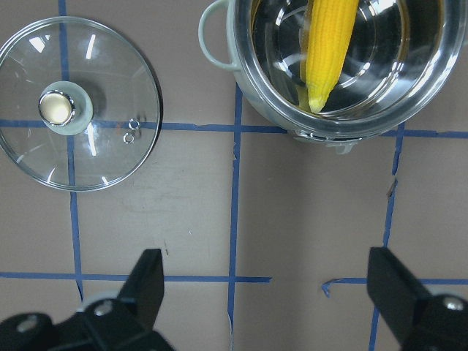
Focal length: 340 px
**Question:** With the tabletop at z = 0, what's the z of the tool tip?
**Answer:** I'd estimate 0.346 m.

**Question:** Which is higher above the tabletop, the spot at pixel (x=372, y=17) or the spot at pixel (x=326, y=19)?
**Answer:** It's the spot at pixel (x=326, y=19).

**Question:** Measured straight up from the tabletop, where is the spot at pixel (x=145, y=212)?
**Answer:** Its height is 0.000 m.

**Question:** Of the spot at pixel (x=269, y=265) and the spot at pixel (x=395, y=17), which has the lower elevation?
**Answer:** It's the spot at pixel (x=269, y=265).

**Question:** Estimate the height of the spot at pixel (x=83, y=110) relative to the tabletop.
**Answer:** Its height is 0.044 m.

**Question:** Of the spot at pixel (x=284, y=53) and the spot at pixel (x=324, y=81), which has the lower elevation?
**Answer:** It's the spot at pixel (x=284, y=53).

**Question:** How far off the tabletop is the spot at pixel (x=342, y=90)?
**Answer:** It's 0.039 m up.

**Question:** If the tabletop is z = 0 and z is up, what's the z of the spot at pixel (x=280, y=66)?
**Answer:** Its height is 0.030 m.

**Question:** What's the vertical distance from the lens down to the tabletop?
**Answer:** It's 0.493 m up.

